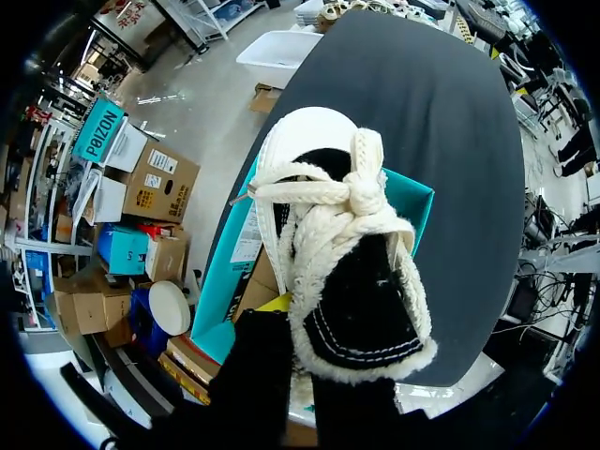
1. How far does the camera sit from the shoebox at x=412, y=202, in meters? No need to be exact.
0.24
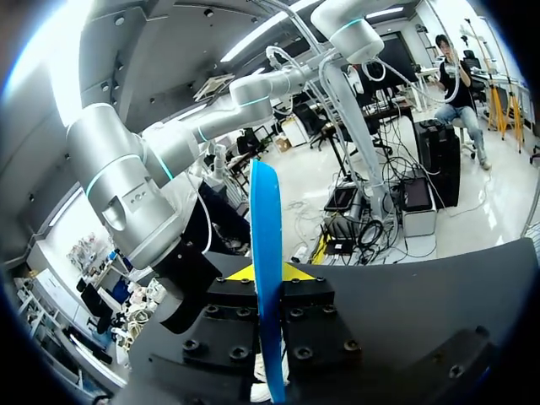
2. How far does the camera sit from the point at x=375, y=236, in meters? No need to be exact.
1.04
